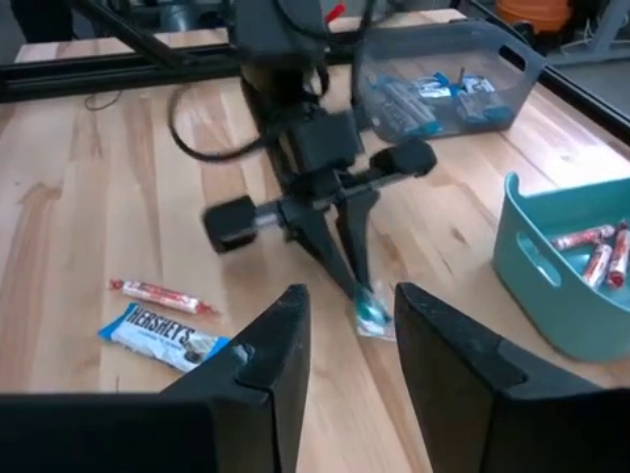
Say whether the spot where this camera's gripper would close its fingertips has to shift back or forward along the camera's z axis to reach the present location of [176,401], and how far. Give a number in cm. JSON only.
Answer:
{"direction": "back", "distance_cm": 7.3}

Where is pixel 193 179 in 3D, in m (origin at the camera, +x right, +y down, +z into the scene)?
(-0.124, -0.058, 0.440)

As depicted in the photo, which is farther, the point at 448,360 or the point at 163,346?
the point at 163,346

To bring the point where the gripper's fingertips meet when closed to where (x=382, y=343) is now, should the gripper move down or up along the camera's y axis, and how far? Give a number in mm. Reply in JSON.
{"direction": "down", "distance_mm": 60}

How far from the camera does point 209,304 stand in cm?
33.2

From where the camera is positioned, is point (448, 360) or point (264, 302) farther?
point (264, 302)

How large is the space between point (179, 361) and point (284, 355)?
0.243 meters

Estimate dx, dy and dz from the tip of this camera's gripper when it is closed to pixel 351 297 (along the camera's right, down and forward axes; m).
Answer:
(0.015, 0.029, 0.216)

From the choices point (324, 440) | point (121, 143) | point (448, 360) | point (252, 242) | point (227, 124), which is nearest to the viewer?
point (448, 360)

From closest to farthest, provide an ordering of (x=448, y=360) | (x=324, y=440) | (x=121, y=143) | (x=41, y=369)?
1. (x=448, y=360)
2. (x=324, y=440)
3. (x=41, y=369)
4. (x=121, y=143)

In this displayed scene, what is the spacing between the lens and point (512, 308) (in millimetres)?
332

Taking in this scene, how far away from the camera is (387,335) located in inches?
12.37

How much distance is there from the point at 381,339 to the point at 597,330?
0.454 feet

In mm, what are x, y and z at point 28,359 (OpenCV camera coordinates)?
(-198, 85, 297)

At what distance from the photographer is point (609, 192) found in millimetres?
371

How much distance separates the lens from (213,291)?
1.117ft

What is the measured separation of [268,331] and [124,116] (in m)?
0.524

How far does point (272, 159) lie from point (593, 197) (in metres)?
0.282

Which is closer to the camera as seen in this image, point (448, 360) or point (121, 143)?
point (448, 360)

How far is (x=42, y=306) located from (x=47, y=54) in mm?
480

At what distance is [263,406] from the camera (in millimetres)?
52

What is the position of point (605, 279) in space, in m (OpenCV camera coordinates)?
(0.236, 0.035, 0.342)

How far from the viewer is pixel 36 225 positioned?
15.27 inches

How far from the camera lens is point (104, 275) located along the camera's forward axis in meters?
0.350

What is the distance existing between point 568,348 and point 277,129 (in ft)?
0.851

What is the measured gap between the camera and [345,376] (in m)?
0.292

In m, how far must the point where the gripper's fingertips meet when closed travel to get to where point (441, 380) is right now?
0.034
